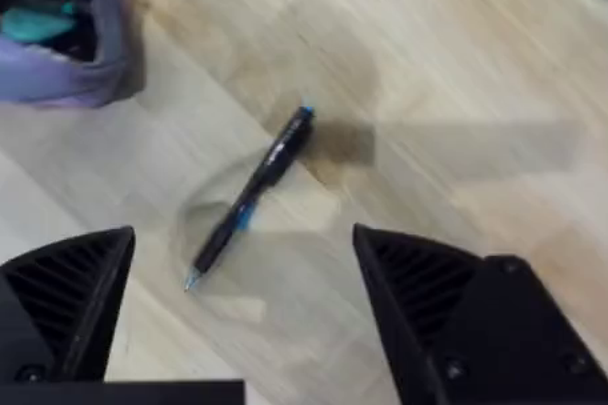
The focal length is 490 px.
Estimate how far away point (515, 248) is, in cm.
30.8
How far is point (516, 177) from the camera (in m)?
0.302
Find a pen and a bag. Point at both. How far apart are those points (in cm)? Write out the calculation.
Pen: pixel (252, 201), depth: about 31.9 cm
Bag: pixel (6, 28), depth: about 27.7 cm
Gap in the image plane: about 17.2 cm
Depth gap = 31.9 - 27.7 = 4.2 cm
Straight-line distance = sqrt(gap in the image plane^2 + depth gap^2) = sqrt(17.2^2 + 4.2^2) = 17.7 cm
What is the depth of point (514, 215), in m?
0.305
